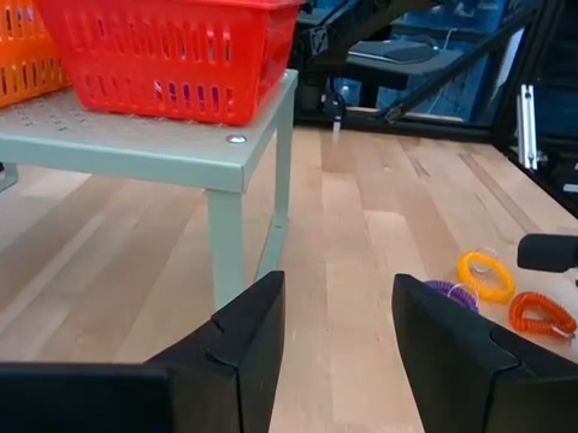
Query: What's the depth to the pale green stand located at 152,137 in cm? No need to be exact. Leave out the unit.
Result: 18
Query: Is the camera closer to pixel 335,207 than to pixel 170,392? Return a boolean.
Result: False
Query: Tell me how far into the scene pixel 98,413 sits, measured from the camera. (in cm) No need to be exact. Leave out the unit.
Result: 4
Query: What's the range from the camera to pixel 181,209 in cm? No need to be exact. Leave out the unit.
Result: 45
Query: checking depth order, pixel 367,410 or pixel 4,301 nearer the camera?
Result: pixel 367,410
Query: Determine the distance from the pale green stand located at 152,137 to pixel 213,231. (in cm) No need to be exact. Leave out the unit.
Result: 5
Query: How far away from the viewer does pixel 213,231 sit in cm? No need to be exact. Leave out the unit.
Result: 18
